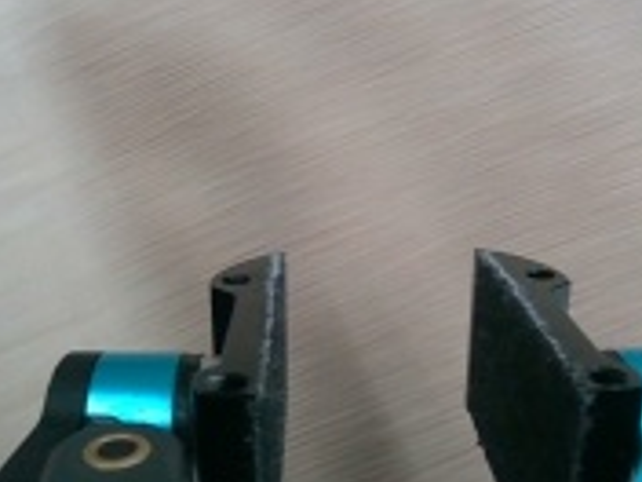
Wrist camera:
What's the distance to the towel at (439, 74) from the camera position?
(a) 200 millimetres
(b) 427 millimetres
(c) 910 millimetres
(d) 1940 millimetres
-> a
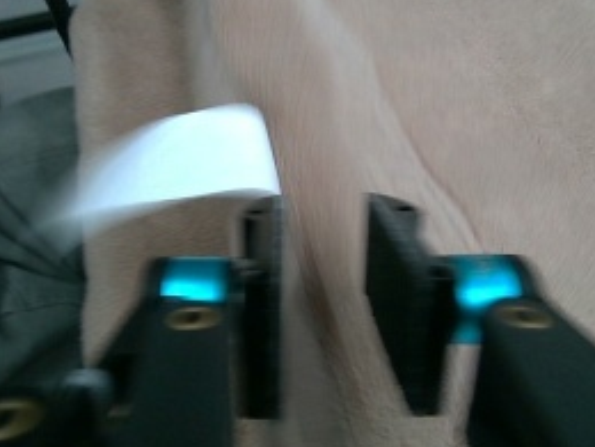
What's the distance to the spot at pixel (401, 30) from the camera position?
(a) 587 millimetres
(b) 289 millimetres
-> b
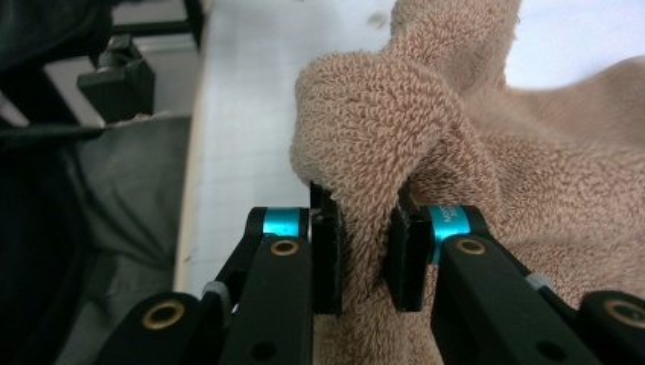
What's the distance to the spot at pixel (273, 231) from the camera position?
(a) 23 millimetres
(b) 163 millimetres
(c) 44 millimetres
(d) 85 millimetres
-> d
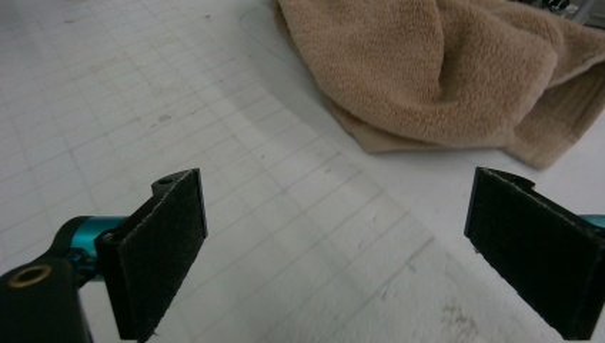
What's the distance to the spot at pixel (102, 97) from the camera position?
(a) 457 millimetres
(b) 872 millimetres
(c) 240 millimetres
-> c
